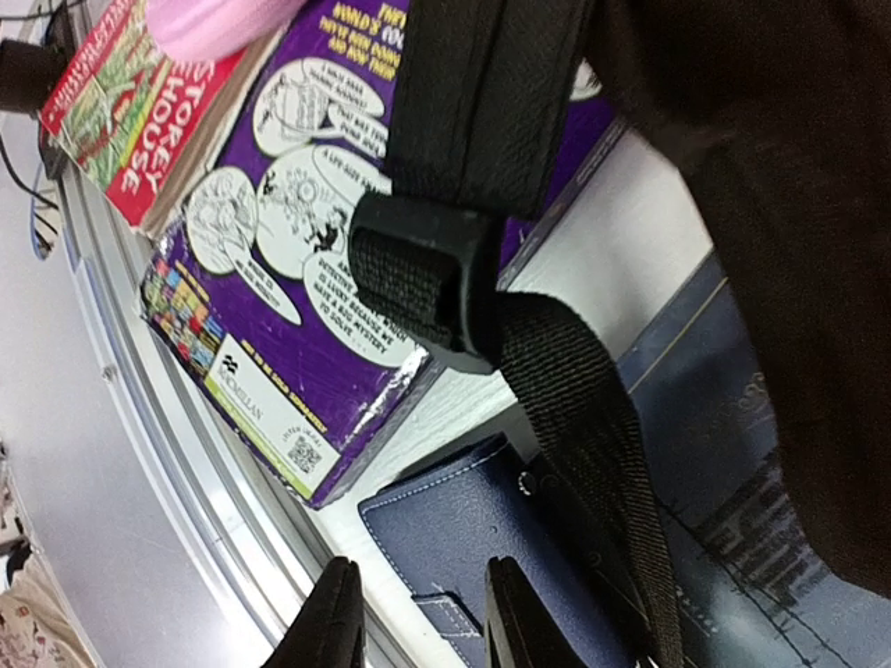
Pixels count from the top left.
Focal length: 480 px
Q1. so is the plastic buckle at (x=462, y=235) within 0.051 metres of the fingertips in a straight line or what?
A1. No.

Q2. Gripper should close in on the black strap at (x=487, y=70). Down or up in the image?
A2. Up.

